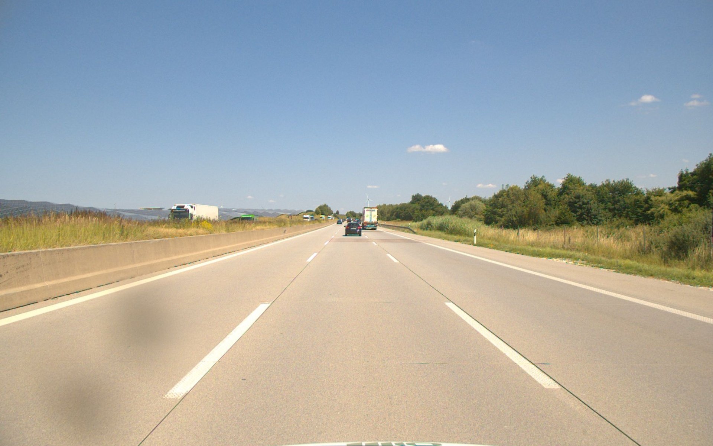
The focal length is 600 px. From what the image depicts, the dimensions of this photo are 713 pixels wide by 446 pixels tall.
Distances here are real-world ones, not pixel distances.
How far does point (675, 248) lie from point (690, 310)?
50.8ft

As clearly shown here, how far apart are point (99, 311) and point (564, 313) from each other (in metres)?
7.88

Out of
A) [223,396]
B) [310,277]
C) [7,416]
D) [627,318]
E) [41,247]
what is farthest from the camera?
[310,277]

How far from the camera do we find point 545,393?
5593mm

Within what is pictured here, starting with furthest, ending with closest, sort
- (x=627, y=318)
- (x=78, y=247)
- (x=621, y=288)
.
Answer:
(x=621, y=288), (x=78, y=247), (x=627, y=318)

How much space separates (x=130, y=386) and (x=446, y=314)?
5789 mm

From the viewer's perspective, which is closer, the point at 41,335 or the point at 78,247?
the point at 41,335

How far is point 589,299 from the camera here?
40.5 ft

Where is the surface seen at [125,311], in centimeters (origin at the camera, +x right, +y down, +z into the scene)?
(-397, 147, 1005)

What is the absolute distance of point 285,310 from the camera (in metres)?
10.5

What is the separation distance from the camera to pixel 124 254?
15.7 meters

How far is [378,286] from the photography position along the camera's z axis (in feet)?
47.2

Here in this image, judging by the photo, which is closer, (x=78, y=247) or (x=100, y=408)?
(x=100, y=408)

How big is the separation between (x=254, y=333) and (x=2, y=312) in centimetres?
473

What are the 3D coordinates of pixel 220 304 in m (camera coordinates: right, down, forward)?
(-2.62, 1.50, 11.05)

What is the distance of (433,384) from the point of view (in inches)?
226

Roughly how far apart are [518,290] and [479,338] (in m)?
6.18

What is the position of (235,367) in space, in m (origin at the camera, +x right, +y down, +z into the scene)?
(-1.33, 1.49, 6.30)

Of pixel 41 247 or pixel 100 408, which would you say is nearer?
pixel 100 408

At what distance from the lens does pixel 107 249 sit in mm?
14683

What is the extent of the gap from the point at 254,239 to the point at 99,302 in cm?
2610

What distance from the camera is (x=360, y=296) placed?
489 inches

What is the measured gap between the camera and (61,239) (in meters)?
13.0
